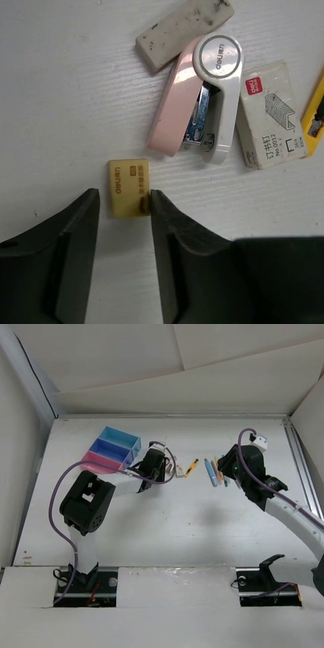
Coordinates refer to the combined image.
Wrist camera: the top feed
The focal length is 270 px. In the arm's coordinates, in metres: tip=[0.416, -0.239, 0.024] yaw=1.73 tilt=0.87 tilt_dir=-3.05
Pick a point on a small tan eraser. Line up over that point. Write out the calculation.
Small tan eraser: pixel (127, 188)
Going straight down, the gripper lands at: (123, 194)
Gap right in the image ≈ 0.003 m
Gap up in the image ≈ 0.004 m
Image right, in the arm's axes = (cos(yaw), sin(yaw)) = (cos(1.73), sin(1.73)) = (-0.159, 0.987)
Image up, in the arm's axes = (-sin(yaw), cos(yaw)) = (-0.987, -0.159)
Move = gap right * image right + gap up * image up = 0.003 * (-0.159, 0.987) + 0.004 * (-0.987, -0.159) = (-0.004, 0.002) m
Goal = tip + move = (0.416, -0.239) + (-0.004, 0.002) = (0.412, -0.237) m
Length of the move = sqrt((-0.004)^2 + 0.002^2) = 0.004 m
Lined up before moving (within 0.02 m)? 0.004 < 0.02, so yes
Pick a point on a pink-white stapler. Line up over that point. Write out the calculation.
Pink-white stapler: pixel (200, 95)
Going straight down, the gripper lands at: (123, 194)
Gap right in the image ≈ 0.041 m
Gap up in the image ≈ 0.053 m
Image right, in the arm's axes = (cos(yaw), sin(yaw)) = (cos(1.73), sin(1.73)) = (-0.159, 0.987)
Image up, in the arm's axes = (-sin(yaw), cos(yaw)) = (-0.987, -0.159)
Move = gap right * image right + gap up * image up = 0.041 * (-0.159, 0.987) + 0.053 * (-0.987, -0.159) = (-0.059, 0.032) m
Goal = tip + move = (0.416, -0.239) + (-0.059, 0.032) = (0.357, -0.207) m
Length of the move = sqrt((-0.059)^2 + 0.032^2) = 0.067 m
Lined up before moving (within 0.02 m)? 0.067 >= 0.02, so no
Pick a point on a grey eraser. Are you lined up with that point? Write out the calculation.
Grey eraser: pixel (185, 32)
Going straight down, the gripper lands at: (123, 194)
Gap right in the image ≈ 0.035 m
Gap up in the image ≈ 0.090 m
Image right, in the arm's axes = (cos(yaw), sin(yaw)) = (cos(1.73), sin(1.73)) = (-0.159, 0.987)
Image up, in the arm's axes = (-sin(yaw), cos(yaw)) = (-0.987, -0.159)
Move = gap right * image right + gap up * image up = 0.035 * (-0.159, 0.987) + 0.090 * (-0.987, -0.159) = (-0.094, 0.020) m
Goal = tip + move = (0.416, -0.239) + (-0.094, 0.020) = (0.322, -0.219) m
Length of the move = sqrt((-0.094)^2 + 0.020^2) = 0.096 m
Lined up (within 0.02 m)? 0.096 >= 0.02, so no
